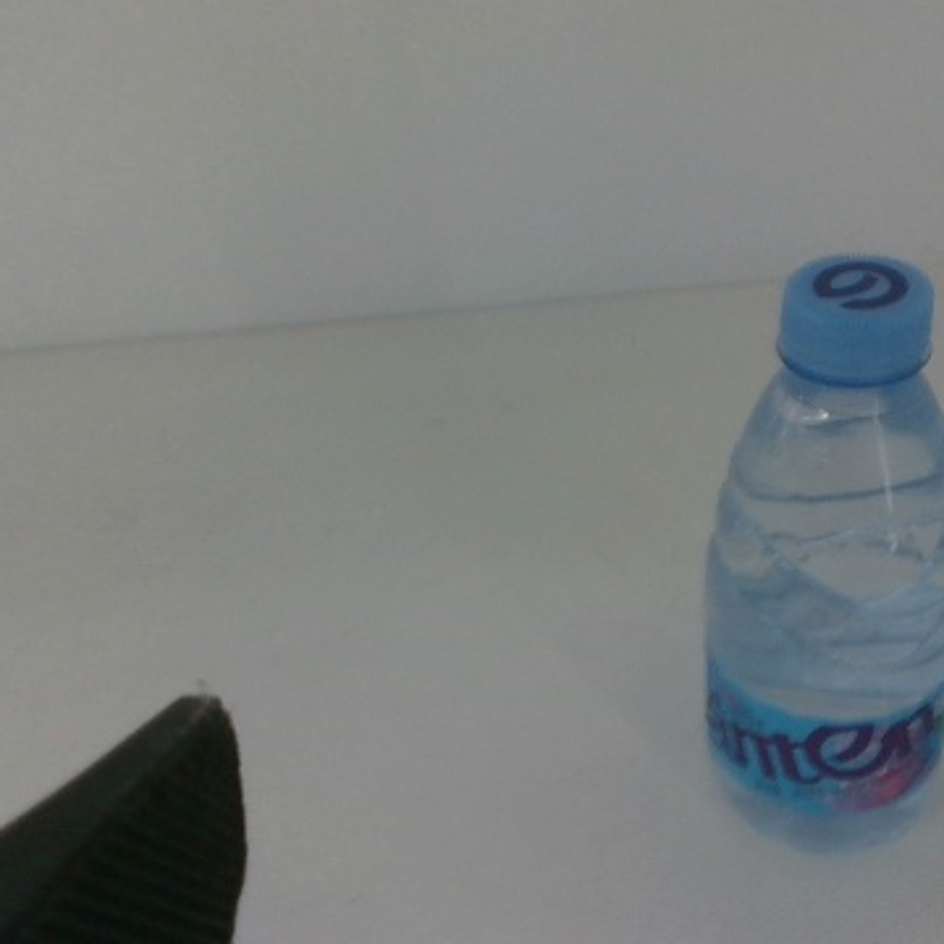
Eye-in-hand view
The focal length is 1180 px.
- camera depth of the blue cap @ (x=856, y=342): 24.5 centimeters
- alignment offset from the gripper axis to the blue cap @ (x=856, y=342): Right by 5.9 centimeters, then up by 1.1 centimeters
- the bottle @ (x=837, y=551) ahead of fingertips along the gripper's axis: 15.2 centimeters
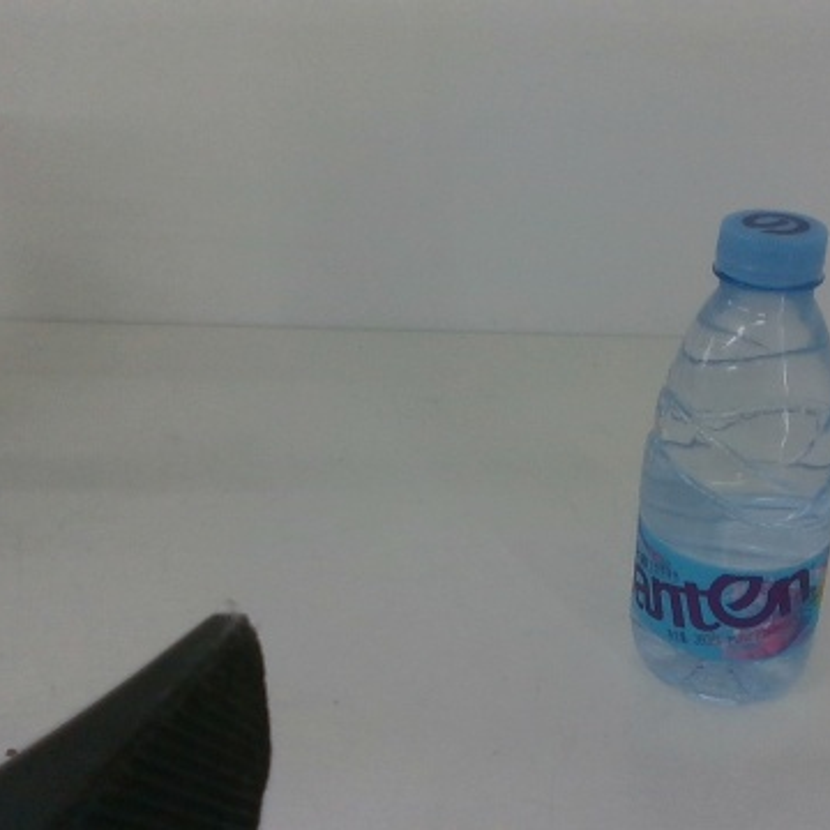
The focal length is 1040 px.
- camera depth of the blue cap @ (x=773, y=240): 30.1 centimeters
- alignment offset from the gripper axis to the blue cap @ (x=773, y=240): Right by 6.3 centimeters, then up by 1.3 centimeters
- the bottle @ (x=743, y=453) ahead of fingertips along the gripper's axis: 20.0 centimeters
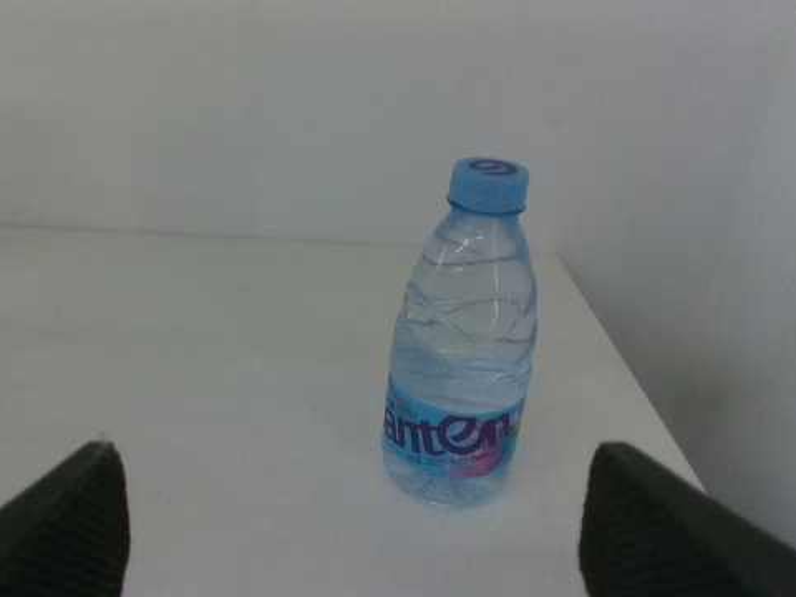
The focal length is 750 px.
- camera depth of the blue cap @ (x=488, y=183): 30.4 centimeters
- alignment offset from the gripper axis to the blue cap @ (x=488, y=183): Right by 6.2 centimeters, then up by 0.9 centimeters
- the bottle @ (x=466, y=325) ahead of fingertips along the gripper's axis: 20.2 centimeters
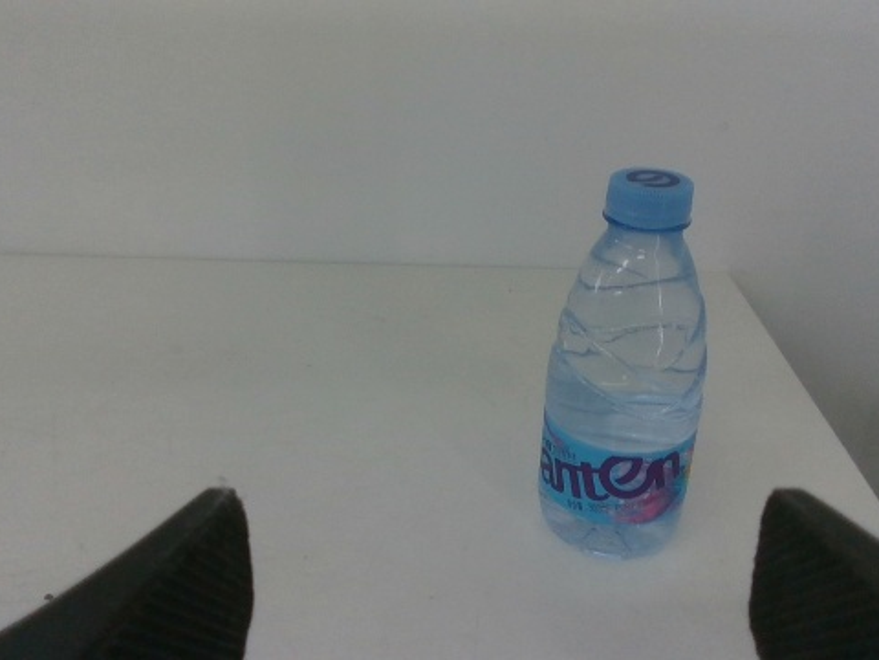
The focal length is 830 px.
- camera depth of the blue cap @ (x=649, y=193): 30.2 centimeters
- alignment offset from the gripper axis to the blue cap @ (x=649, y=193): Right by 6.2 centimeters, then up by 1.2 centimeters
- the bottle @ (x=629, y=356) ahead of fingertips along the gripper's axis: 20.2 centimeters
